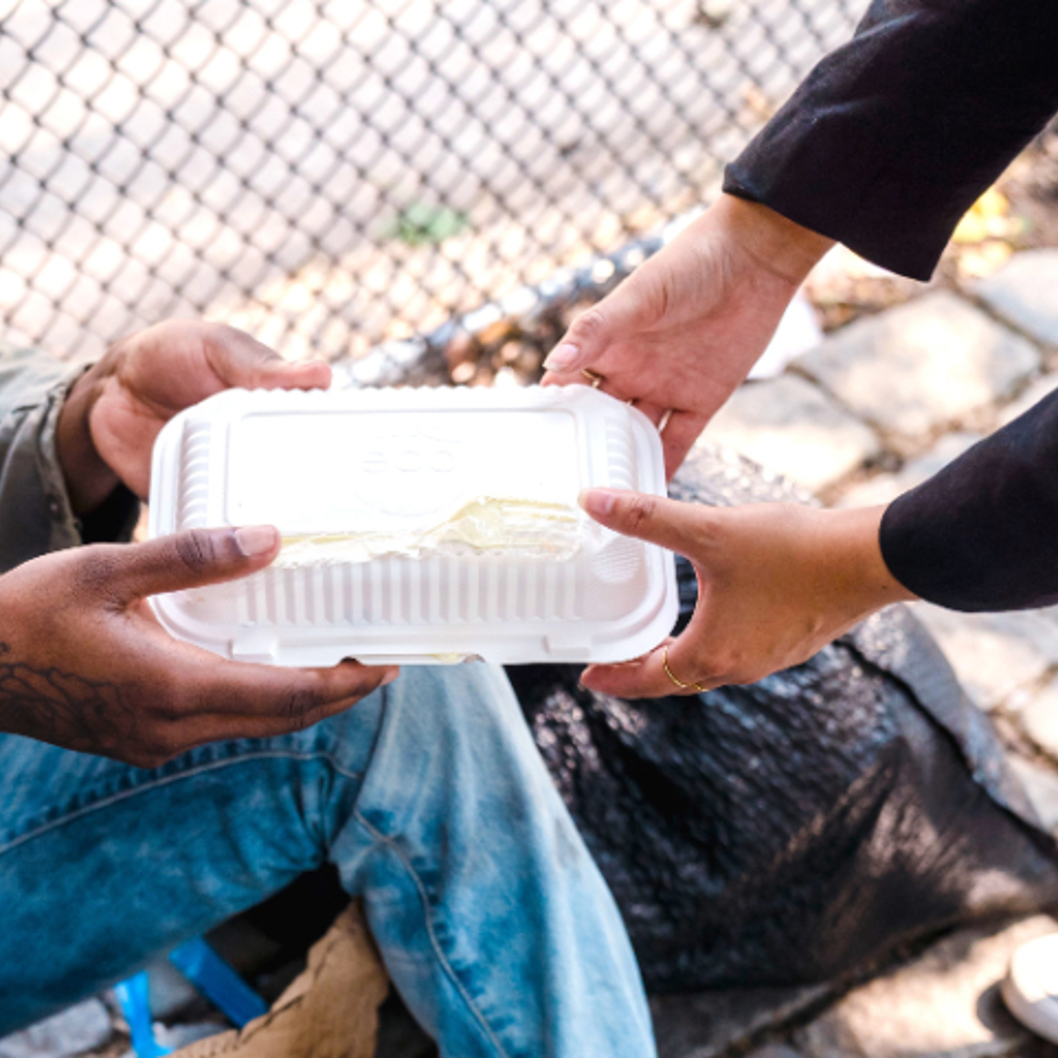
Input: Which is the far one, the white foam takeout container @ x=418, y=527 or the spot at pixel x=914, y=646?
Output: the spot at pixel x=914, y=646
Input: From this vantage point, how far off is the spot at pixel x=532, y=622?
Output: about 74.7 centimeters
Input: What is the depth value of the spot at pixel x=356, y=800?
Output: about 79.5 centimeters
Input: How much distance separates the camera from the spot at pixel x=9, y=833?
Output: about 79.1 centimeters
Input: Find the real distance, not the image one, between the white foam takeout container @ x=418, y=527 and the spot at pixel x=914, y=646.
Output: about 33.4 centimeters
